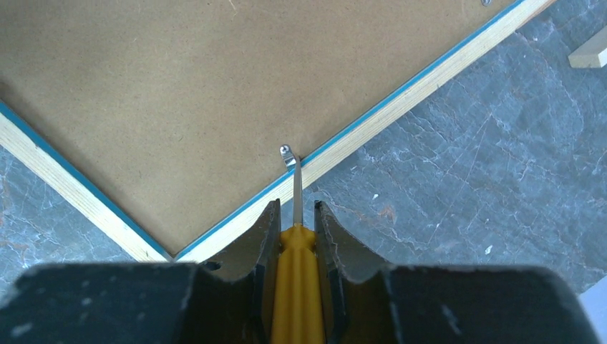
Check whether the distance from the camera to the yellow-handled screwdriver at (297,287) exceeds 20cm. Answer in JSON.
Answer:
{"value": false}
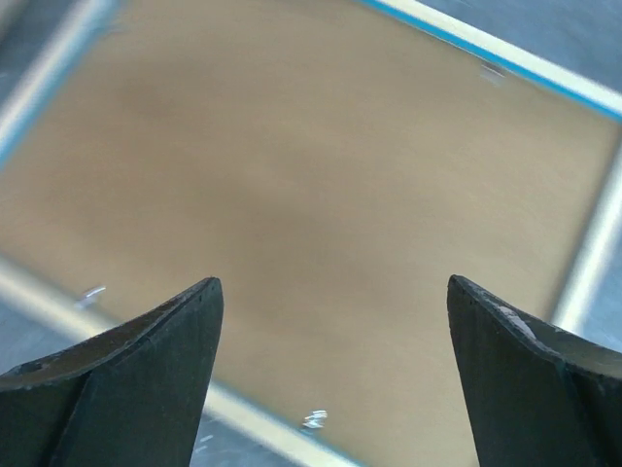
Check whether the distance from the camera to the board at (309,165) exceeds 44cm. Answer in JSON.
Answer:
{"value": false}
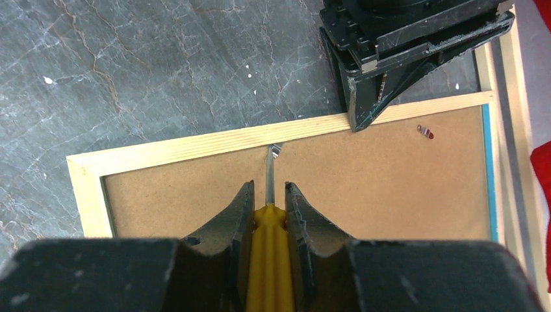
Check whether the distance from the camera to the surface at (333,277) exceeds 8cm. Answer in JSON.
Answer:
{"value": false}
